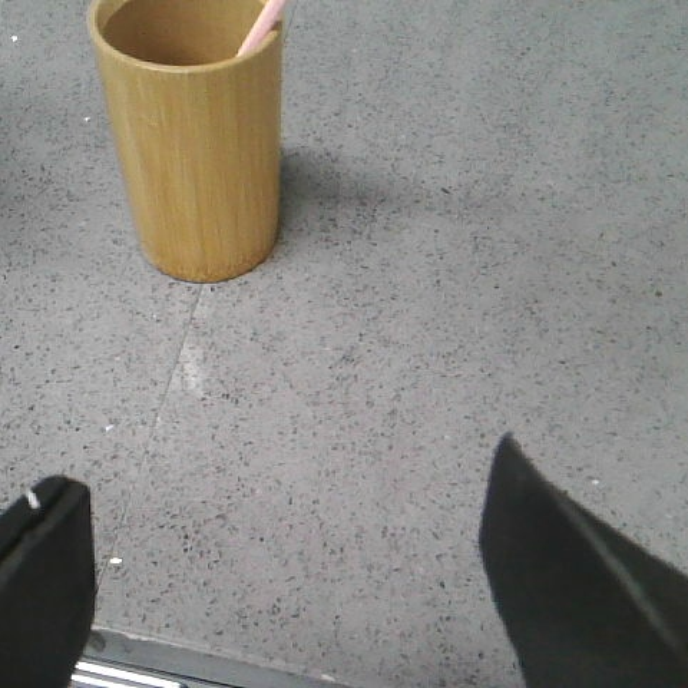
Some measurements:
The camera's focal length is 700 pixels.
To be in the horizontal centre of the wrist-camera image, the cup would need to be nudged to the right.
In the camera's frame, moving the pale pink chopstick at <263, 29> to where the cup at <192, 106> is takes 0.029 m to the left, 0.031 m down and 0.000 m back.
